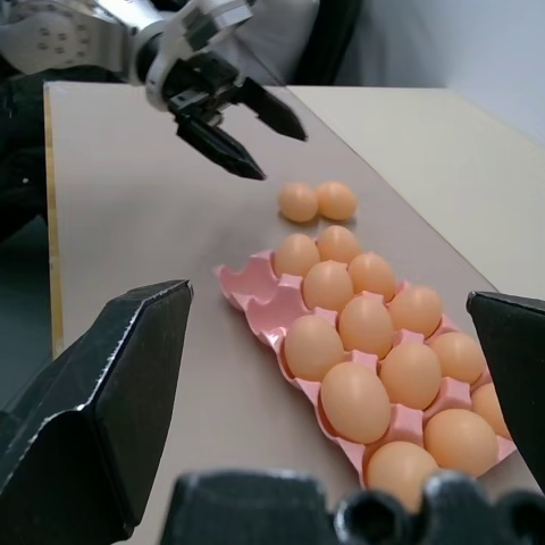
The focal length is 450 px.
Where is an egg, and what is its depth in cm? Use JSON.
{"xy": [355, 402], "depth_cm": 25.8}
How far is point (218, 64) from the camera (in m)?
0.348
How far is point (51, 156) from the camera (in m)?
0.507
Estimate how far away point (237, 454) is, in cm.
26.9
